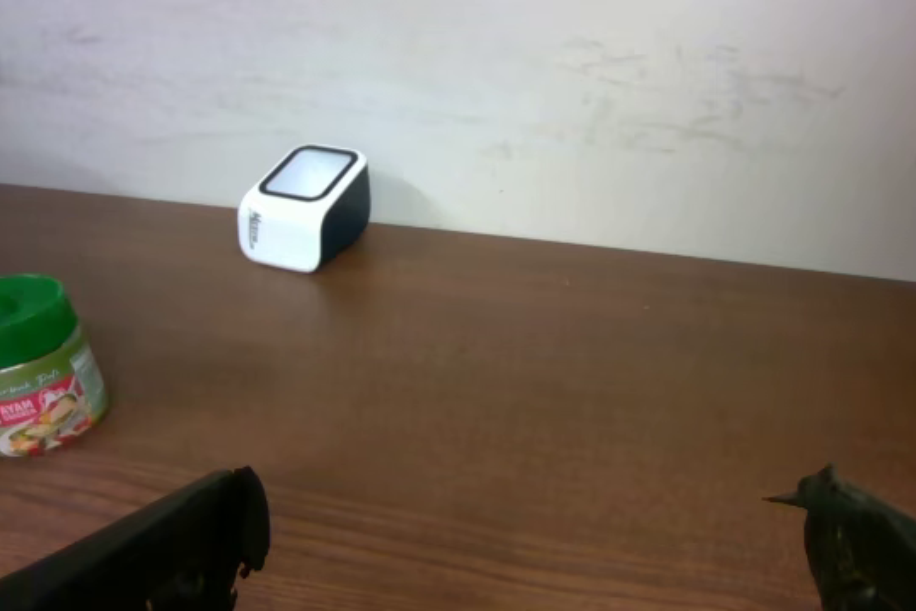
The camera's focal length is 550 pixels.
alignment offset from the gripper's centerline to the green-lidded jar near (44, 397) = left: 26.0 centimetres / down: 9.8 centimetres
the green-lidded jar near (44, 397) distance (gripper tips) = 32.8 centimetres
